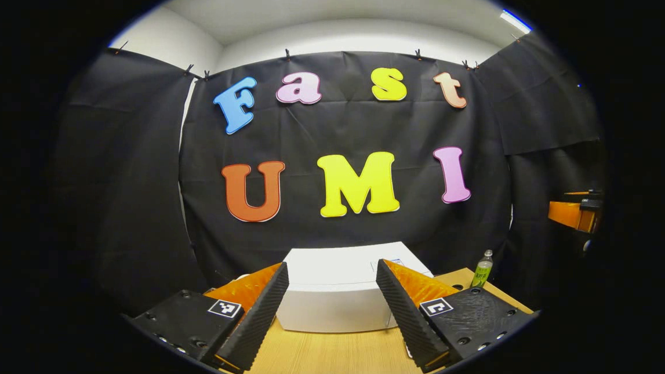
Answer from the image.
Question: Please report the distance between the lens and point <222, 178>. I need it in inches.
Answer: Approximately 29.5 inches.

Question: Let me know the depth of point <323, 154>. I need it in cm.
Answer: Close to 77.7 centimeters.

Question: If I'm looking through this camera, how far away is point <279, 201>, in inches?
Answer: About 29.9 inches from the camera.

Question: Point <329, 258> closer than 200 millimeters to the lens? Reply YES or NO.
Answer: NO.

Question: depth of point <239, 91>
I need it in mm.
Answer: That's 770 millimeters.

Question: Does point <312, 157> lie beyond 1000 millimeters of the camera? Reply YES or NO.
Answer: NO.

